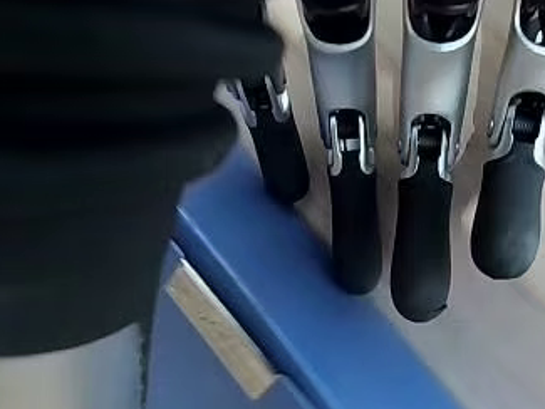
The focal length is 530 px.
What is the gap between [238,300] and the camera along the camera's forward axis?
0.140m

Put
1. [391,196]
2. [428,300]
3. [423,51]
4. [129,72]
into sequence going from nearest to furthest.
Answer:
[129,72] → [423,51] → [428,300] → [391,196]

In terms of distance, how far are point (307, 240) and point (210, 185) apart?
1.33 inches

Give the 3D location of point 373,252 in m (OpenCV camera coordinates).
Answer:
(0.030, 0.014, 0.153)

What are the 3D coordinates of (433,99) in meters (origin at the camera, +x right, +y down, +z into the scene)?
(0.038, -0.024, 0.123)

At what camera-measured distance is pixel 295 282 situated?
151 millimetres

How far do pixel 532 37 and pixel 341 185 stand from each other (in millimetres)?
59

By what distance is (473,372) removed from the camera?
15.9cm

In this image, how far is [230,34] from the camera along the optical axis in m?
0.056

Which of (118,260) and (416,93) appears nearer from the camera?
(118,260)

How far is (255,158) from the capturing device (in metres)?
0.175

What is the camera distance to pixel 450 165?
13.4 cm

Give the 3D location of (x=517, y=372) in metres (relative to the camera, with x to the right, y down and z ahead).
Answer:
(0.074, 0.051, 0.151)

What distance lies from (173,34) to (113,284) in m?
0.025

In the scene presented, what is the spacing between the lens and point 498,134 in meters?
0.128

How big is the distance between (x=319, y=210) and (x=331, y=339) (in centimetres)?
4.4

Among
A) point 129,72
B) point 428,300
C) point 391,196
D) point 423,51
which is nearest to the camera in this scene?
point 129,72

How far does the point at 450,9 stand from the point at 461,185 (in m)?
0.055

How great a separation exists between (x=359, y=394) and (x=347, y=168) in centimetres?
6.2

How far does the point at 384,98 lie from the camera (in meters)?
0.152

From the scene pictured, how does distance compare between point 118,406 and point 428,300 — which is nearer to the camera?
point 118,406

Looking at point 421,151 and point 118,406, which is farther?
point 421,151

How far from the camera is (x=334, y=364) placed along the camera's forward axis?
0.141 metres
